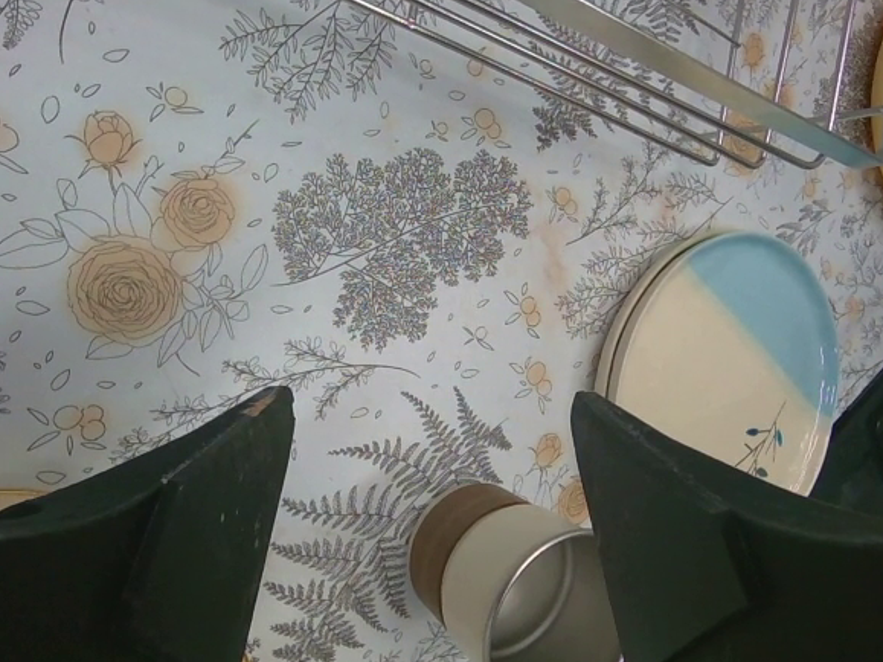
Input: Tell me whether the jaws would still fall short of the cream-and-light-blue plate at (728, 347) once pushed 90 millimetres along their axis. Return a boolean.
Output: true
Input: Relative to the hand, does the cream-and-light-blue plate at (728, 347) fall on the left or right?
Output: right
